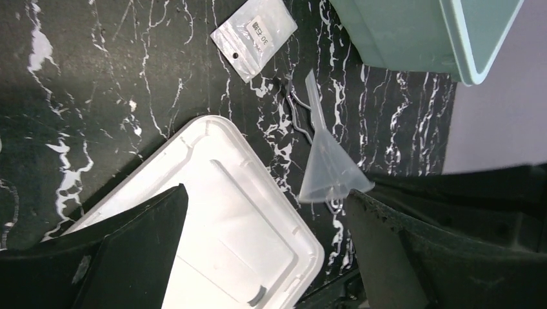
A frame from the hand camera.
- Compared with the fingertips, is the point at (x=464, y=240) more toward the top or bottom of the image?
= bottom
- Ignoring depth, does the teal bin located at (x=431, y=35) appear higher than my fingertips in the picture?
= yes
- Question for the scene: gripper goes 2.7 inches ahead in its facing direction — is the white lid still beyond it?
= no
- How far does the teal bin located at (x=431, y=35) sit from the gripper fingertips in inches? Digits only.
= 9.8
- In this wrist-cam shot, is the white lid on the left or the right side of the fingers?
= left
